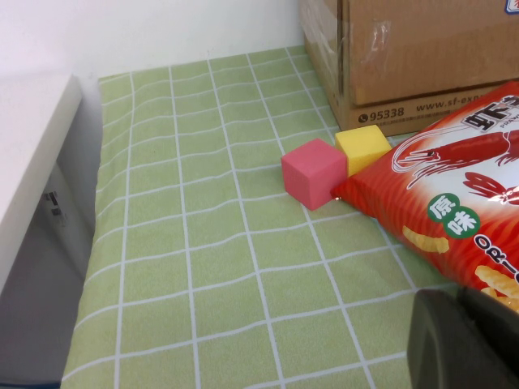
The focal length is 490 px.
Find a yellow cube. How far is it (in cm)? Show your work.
Location: (362, 147)
Edge pixels: (345, 153), (385, 137)
Apparent span = √((385 − 345)² + (153 − 137)²) = 43 px
Real span ≈ 3.6 cm
Depth = focal length × real span ÷ apparent span = 490 × 3.6 ÷ 43 = 41.0 cm
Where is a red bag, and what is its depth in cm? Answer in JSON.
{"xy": [454, 186], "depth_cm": 30.1}
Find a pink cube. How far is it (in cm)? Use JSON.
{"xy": [312, 170], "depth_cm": 37.5}
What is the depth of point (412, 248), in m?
0.321
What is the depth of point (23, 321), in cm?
66.4
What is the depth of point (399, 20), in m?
0.370
